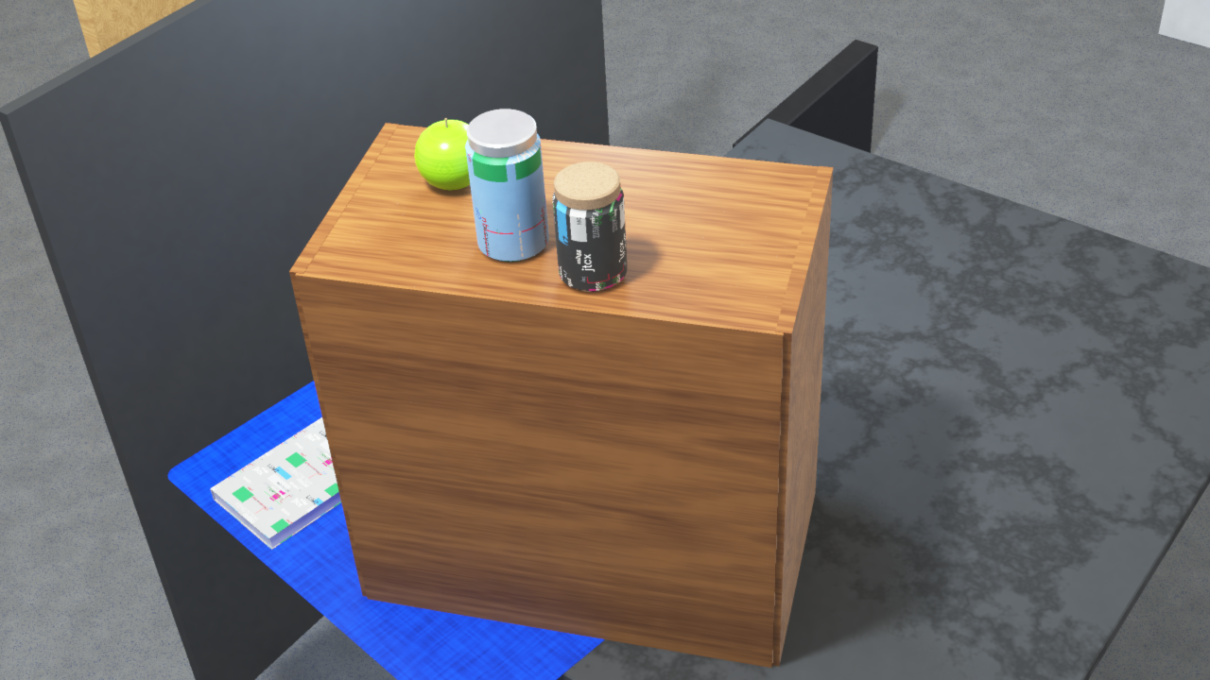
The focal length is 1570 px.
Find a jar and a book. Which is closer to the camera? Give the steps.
Jar: at (507, 185), depth: about 151.2 cm
Book: at (283, 487), depth: about 202.5 cm
Compare the depths: 151.2 < 202.5
Closer: jar
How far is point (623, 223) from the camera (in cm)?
150.5
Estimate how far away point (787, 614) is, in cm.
182.3
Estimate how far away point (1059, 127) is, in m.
3.828
